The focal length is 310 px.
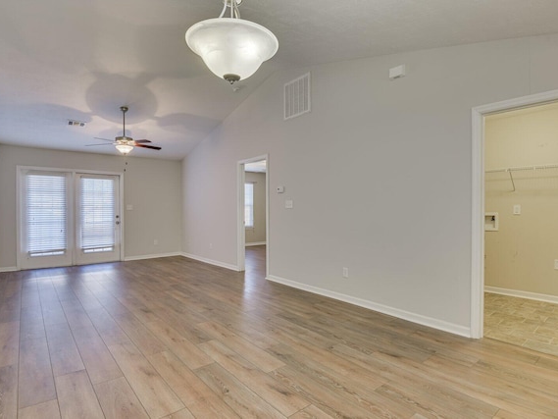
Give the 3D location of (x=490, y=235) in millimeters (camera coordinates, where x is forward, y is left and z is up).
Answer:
(4551, -3100, -374)

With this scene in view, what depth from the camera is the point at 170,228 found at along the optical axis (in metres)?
7.91

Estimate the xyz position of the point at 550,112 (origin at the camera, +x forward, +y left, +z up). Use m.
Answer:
(4.05, -3.52, 1.26)

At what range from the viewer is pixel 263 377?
2205mm

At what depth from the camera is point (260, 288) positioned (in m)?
4.60

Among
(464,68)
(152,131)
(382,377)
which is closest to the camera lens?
(382,377)

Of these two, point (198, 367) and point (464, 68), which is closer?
point (198, 367)

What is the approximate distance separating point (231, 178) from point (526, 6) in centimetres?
468

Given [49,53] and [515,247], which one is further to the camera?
[515,247]

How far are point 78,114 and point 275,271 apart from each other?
4.17 meters

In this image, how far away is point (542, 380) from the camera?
2211 millimetres

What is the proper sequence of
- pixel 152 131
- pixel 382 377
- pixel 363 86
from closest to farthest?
pixel 382 377 → pixel 363 86 → pixel 152 131

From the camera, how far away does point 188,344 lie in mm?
2715

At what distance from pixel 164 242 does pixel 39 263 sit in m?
2.58

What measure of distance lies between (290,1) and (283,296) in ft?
11.1

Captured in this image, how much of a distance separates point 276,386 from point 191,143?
595 cm

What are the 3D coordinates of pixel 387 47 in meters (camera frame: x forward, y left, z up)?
(3.35, -1.18, 1.76)

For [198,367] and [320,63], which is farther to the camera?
[320,63]

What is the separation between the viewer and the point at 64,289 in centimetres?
456

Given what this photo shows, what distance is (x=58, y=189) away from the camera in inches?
255

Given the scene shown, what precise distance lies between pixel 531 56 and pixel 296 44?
7.40ft

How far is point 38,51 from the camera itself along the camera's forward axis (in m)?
3.42

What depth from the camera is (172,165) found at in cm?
795
